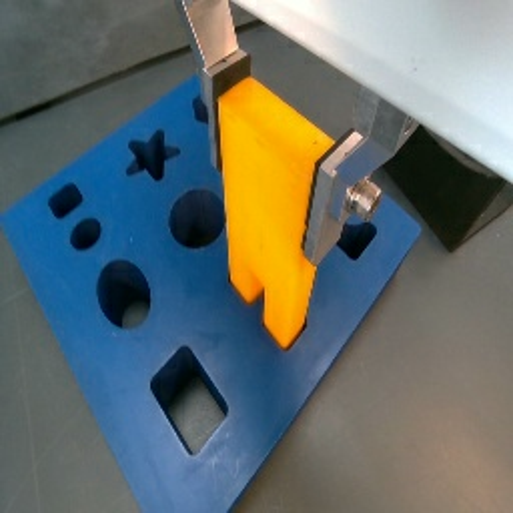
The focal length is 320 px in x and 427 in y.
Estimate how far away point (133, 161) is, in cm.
26.1
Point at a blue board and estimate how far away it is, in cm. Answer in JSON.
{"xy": [197, 325], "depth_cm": 20.2}
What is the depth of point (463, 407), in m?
0.230
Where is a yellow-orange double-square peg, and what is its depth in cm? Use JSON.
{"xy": [269, 153], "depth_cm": 12.2}
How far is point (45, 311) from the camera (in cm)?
20.5
